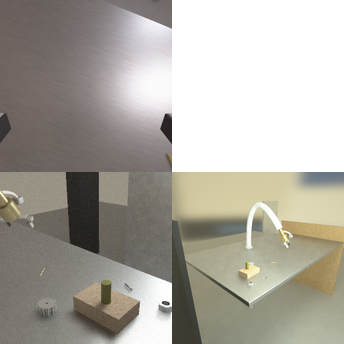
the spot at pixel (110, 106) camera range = 205 mm
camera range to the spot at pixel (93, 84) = 209 mm
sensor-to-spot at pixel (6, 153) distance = 183 mm
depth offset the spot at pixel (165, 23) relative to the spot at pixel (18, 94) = 1057 mm
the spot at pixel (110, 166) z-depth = 191 mm
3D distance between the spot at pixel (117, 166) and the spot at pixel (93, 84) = 139 mm
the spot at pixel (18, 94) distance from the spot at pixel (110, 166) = 190 mm
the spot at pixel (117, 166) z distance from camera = 192 mm
